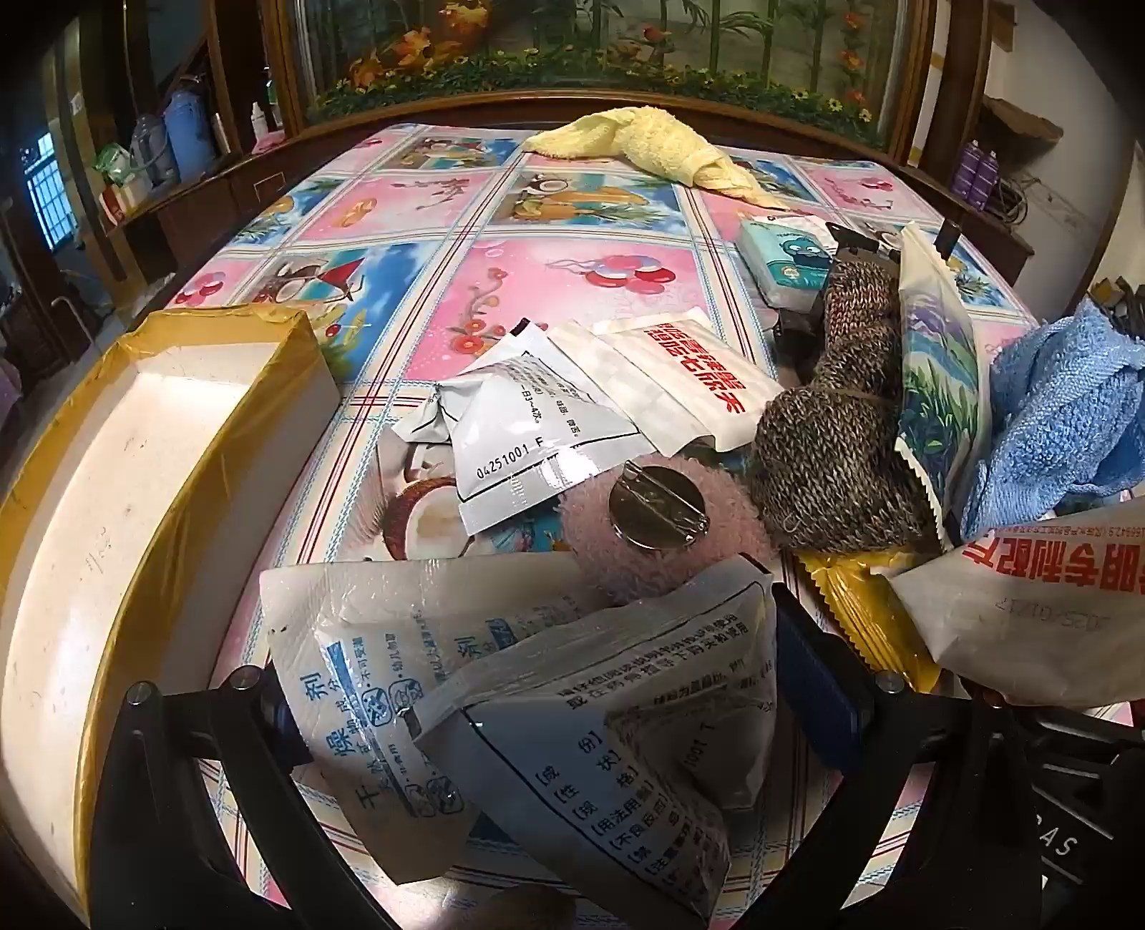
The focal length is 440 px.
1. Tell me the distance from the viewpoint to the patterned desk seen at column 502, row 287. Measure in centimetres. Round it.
20
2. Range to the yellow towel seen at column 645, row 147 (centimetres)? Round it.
29
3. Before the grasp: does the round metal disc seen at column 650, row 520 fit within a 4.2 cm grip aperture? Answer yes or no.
Yes
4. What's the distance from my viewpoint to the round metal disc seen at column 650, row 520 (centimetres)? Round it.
10
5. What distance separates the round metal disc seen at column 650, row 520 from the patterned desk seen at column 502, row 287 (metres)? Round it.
0.15
